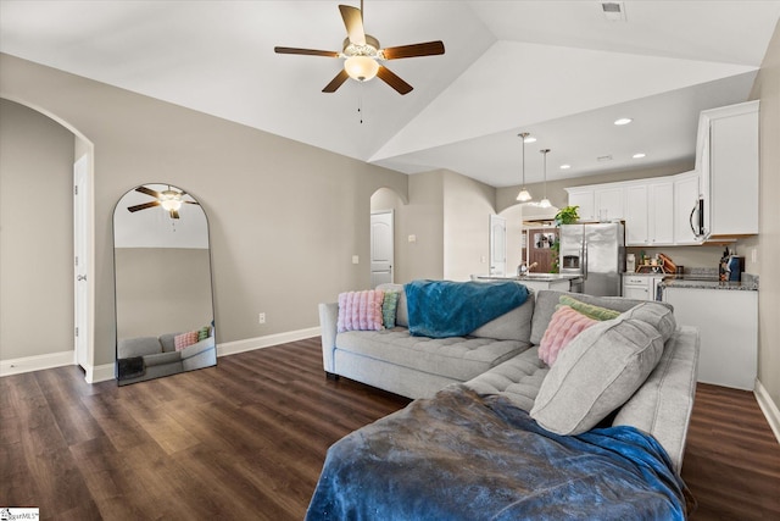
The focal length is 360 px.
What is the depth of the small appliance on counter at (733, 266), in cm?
387.5
